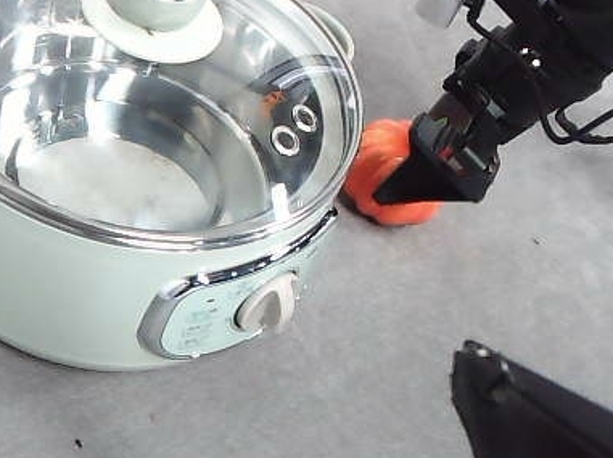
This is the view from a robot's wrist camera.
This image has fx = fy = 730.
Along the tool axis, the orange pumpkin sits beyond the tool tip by 39cm.
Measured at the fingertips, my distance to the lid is 39cm.
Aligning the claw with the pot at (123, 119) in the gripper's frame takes 6cm to the left and 4cm down.
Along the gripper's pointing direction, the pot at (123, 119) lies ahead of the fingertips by 39cm.
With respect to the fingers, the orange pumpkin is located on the right.
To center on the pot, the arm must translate left.
